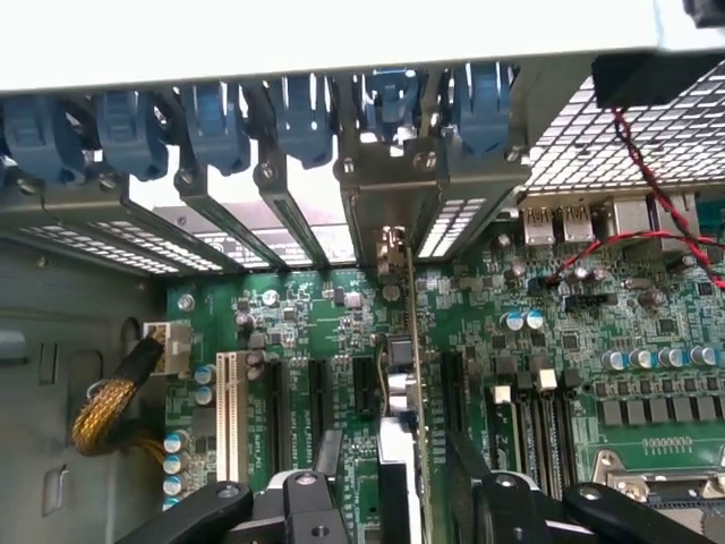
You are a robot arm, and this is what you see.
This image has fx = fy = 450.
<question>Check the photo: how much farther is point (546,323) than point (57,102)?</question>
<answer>4.4 inches.</answer>
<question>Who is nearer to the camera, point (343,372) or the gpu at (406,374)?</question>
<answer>The gpu at (406,374).</answer>
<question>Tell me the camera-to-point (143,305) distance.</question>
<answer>8.3 inches.</answer>
